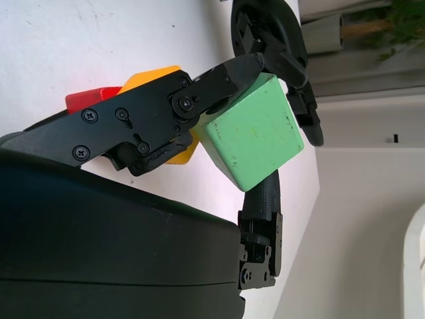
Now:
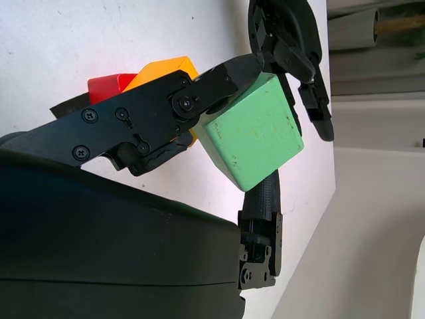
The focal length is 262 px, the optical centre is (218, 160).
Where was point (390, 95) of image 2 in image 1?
[359, 95]
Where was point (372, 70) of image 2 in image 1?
[341, 72]
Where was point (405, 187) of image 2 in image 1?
[383, 182]
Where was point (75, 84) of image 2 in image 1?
[51, 100]
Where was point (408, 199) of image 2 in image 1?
[388, 194]
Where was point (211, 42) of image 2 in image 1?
[193, 51]
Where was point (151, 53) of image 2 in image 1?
[132, 64]
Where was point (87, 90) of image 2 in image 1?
[65, 107]
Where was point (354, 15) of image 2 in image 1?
[321, 21]
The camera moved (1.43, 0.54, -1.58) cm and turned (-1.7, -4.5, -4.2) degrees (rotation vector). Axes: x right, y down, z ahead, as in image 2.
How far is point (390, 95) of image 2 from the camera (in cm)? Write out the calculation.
In image 1: (359, 95)
Lens distortion: small
Corrected for the turn = (359, 95) rotated by (1.7, 4.5, 4.2) degrees = (393, 95)
Disparity in x = 393 − 390 = 3 px, too small to triangulate
Depth by eye ≈ 184.0 cm
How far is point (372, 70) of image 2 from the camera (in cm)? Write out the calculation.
In image 1: (341, 72)
Lens distortion: small
Corrected for the turn = (341, 72) rotated by (1.7, 4.5, 4.2) degrees = (375, 70)
Disparity in x = 375 − 372 = 3 px, too small to triangulate
Depth by eye ≈ 179.2 cm
